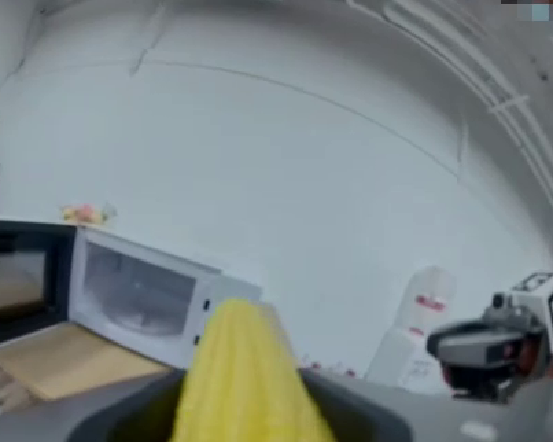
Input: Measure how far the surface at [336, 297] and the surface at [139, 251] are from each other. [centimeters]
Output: It's about 118.5cm.
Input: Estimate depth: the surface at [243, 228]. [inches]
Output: Close to 47.1in.
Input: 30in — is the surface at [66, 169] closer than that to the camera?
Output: no
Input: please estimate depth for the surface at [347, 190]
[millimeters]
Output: It's 1334mm away.
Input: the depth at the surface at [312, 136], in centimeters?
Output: It's 134.0cm away.
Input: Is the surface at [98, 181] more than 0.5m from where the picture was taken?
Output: yes
